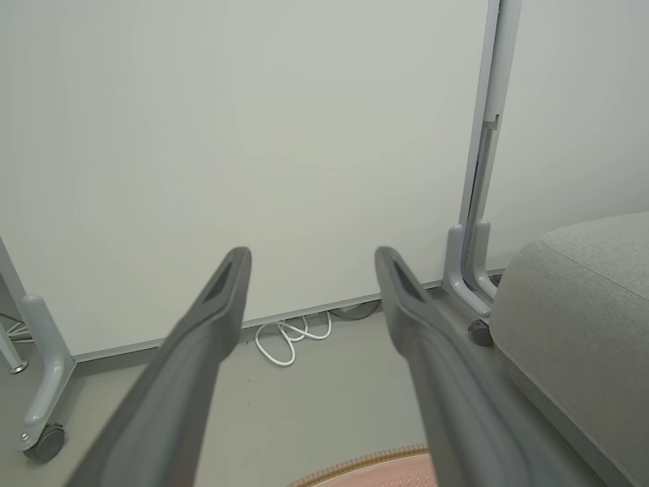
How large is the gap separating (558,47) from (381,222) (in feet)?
1.79

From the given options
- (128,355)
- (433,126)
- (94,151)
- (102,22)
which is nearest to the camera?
(102,22)

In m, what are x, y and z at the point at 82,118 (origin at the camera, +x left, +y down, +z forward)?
(0.407, -0.210, 0.541)

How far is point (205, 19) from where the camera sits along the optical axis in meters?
0.52

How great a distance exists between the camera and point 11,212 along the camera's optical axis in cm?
57.3

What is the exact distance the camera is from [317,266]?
0.79 m

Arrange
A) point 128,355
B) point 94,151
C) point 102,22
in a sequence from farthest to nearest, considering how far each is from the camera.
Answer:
point 128,355 → point 94,151 → point 102,22

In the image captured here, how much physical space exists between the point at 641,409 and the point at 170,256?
2.565 feet

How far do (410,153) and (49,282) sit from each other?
30.98 inches

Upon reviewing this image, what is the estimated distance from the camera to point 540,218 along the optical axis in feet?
3.00

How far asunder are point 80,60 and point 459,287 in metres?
0.94

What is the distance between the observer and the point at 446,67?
660 millimetres

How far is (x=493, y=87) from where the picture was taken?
28.04 inches

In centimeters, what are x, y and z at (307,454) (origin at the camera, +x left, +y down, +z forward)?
(2.8, 37.6, 59.8)

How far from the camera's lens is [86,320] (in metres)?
0.70

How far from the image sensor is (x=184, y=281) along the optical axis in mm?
718

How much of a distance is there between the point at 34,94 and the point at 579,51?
3.554 ft

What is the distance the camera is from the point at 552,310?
0.51 m

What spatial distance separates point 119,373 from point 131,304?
0.650 feet

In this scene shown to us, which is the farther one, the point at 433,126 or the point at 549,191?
the point at 549,191

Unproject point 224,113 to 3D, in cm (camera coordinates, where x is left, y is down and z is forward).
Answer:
(17.9, -23.6, 59.4)

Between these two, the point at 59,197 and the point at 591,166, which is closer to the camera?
the point at 59,197

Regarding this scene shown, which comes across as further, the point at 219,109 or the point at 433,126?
the point at 433,126
